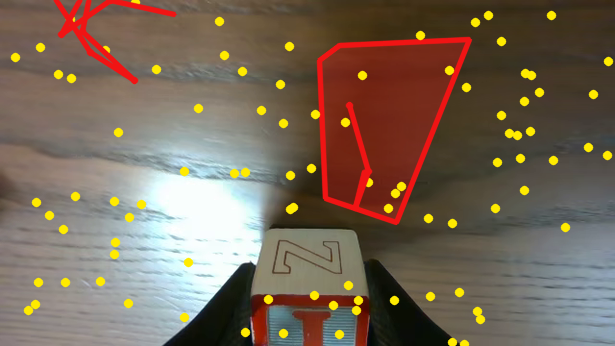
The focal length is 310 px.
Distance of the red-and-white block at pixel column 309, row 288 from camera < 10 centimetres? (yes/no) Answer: yes
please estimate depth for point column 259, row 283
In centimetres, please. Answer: 7.7
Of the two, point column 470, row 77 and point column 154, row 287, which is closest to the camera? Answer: point column 470, row 77
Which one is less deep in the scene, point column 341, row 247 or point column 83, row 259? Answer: point column 341, row 247
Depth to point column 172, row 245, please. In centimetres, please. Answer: 10.8
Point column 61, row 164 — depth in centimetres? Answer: 10.0
